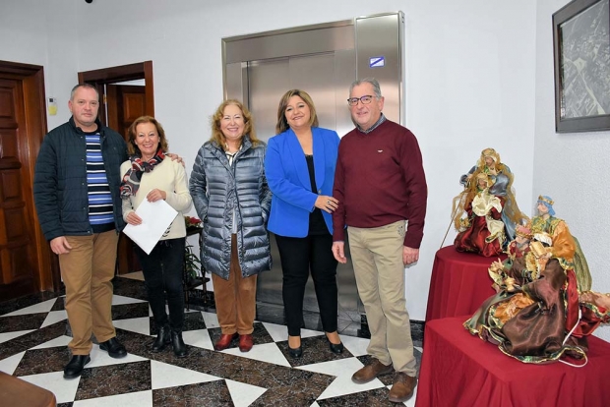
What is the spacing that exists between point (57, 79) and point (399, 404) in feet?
13.0

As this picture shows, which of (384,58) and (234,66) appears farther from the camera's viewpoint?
(234,66)

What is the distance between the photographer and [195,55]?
3590 millimetres

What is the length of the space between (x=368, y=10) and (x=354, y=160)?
1.24 meters

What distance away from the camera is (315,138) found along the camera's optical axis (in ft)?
8.26

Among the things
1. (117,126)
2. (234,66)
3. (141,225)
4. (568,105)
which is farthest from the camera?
(117,126)

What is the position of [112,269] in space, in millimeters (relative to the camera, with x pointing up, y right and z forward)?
(-400, -1159, 2713)

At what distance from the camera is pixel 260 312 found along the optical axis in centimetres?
337

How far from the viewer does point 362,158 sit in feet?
7.21

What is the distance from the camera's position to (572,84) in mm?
2014

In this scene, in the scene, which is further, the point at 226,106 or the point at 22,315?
the point at 22,315

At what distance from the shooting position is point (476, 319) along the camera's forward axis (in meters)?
1.52

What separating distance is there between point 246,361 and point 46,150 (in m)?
1.60

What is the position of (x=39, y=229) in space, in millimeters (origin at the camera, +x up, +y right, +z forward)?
(-234, -2376, 4035)

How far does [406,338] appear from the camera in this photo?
2.25 metres

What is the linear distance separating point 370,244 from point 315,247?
1.46 ft

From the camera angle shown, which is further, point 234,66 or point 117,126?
point 117,126

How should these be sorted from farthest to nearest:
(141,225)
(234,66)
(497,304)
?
(234,66) > (141,225) > (497,304)

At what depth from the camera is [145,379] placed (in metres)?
2.46

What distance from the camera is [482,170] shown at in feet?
7.51

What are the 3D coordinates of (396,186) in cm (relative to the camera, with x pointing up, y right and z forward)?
(8, 44, 216)

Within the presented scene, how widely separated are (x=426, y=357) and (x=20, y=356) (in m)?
2.53

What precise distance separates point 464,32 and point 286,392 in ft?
7.41
